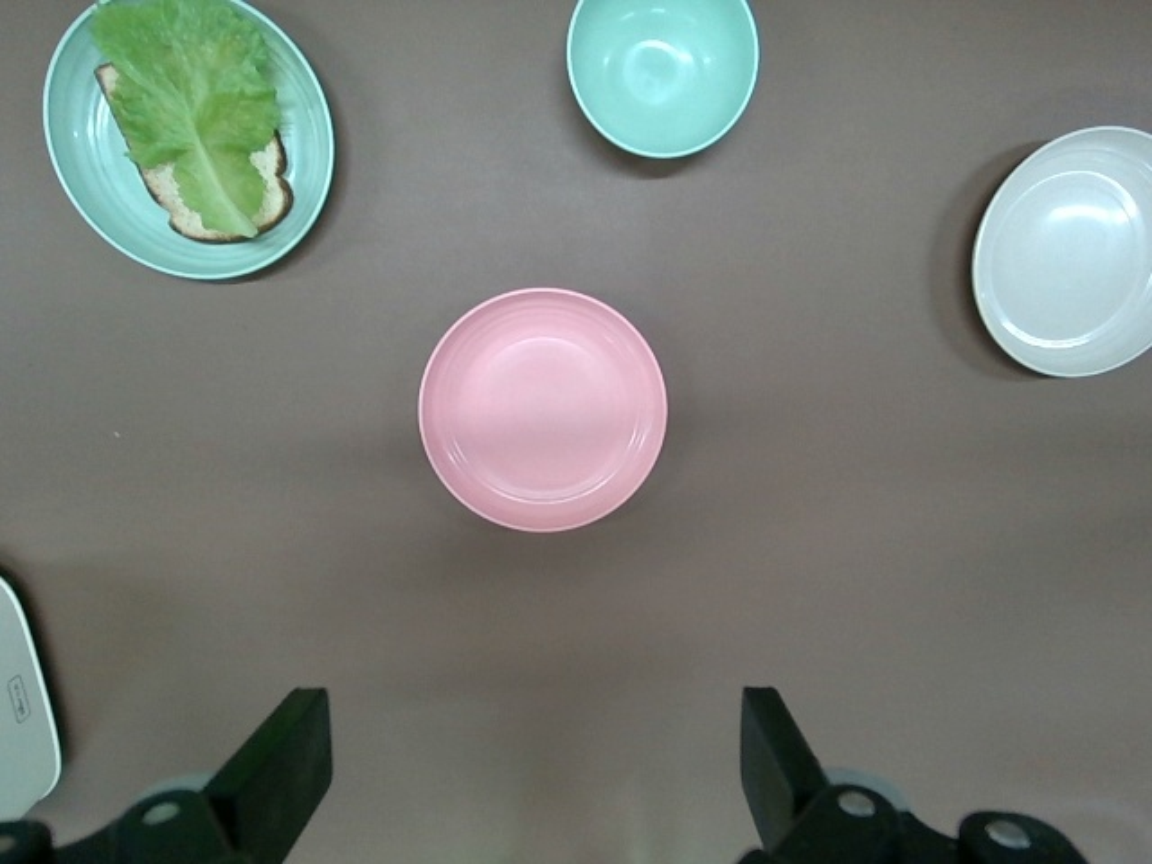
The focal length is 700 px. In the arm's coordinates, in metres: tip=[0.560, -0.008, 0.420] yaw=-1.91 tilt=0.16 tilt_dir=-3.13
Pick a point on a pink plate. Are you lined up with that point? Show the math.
Pink plate: pixel (542, 391)
Going straight down, the gripper lands at: (539, 393)
Gap right in the image: about 0.003 m
Gap up in the image: about 0.001 m
Image right, in the arm's axes = (cos(yaw), sin(yaw)) = (cos(-1.91), sin(-1.91)) = (-0.333, -0.943)
Image up, in the arm's axes = (-sin(yaw), cos(yaw)) = (0.943, -0.333)
Move = gap right * image right + gap up * image up = 0.003 * (-0.333, -0.943) + 0.001 * (0.943, -0.333) = (0.000, -0.003) m
New position = tip + move = (0.560, -0.008) + (0.000, -0.003) = (0.560, -0.011) m
Length of the move = sqrt(0.000^2 + (-0.003)^2) = 0.003 m
Lined up (within 0.02 m)? 0.003 < 0.02, so yes
